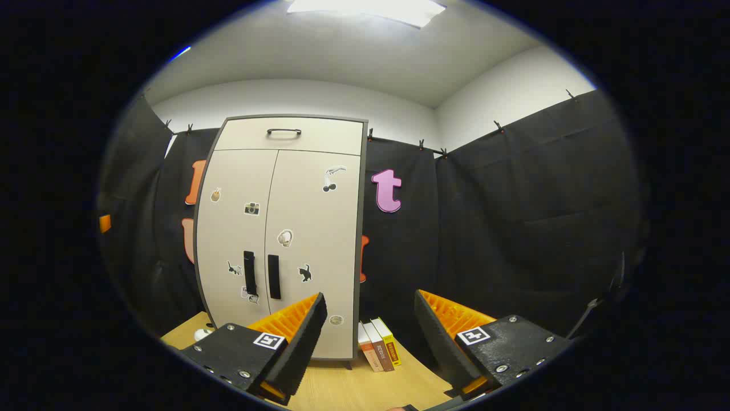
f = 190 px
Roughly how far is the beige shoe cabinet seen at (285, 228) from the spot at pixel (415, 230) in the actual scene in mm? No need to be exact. roughly 848 mm
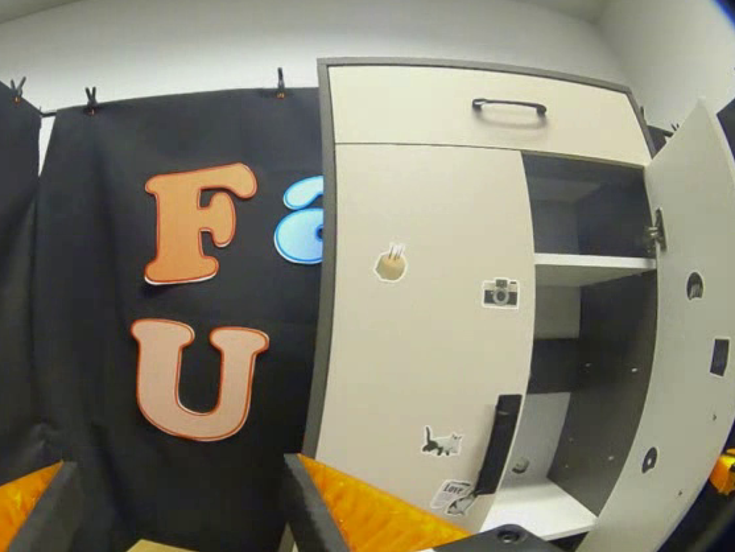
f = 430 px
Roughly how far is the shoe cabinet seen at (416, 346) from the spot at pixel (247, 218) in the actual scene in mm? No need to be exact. roughly 672 mm
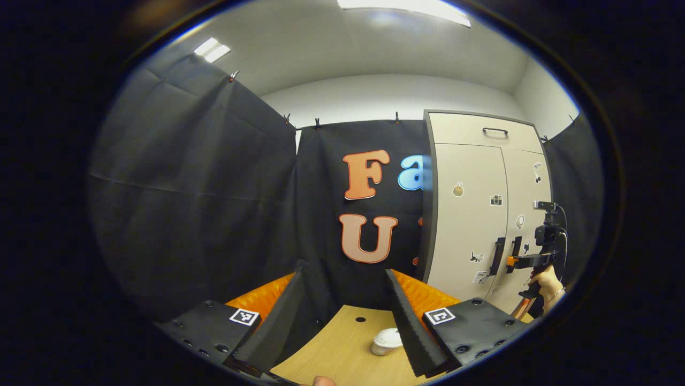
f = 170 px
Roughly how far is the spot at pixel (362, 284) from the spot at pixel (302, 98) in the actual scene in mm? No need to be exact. roughly 2409 mm
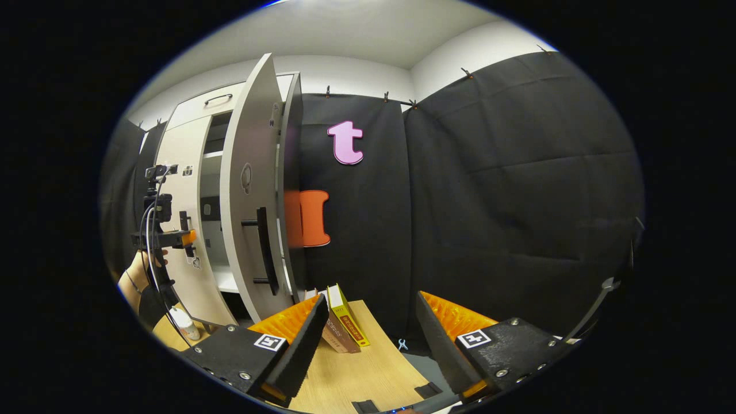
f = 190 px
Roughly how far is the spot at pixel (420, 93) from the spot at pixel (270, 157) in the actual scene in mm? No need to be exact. roughly 2068 mm
